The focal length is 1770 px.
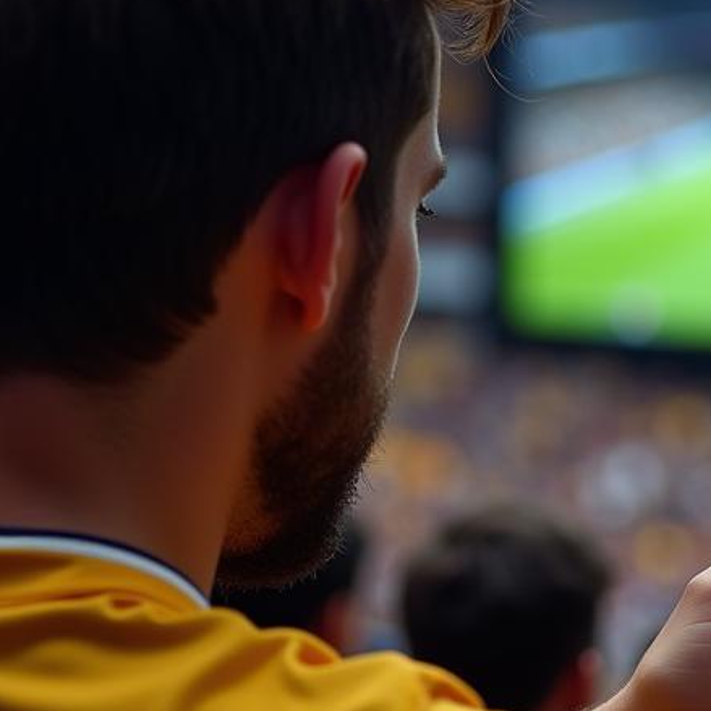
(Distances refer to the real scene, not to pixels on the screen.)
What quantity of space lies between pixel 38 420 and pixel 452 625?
157 centimetres

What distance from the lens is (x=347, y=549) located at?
312 cm

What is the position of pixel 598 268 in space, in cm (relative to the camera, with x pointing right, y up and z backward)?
(184, 66, -1338)

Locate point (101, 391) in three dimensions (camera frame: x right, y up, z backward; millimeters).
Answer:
(-136, -19, -953)

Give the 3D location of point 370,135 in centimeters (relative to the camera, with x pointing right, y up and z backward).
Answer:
(1, 12, -98)

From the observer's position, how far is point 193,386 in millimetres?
963

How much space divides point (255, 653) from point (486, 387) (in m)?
14.4

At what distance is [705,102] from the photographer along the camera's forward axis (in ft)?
42.8

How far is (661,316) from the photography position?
42.9 ft

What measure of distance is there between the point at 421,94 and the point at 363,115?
0.06m

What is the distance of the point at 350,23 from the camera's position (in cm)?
96

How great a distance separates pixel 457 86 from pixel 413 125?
551 inches

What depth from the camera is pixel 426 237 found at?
15.8m

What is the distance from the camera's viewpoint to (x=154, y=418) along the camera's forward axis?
37.8 inches

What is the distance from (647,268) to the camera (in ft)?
43.4

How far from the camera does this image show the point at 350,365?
1.02 metres
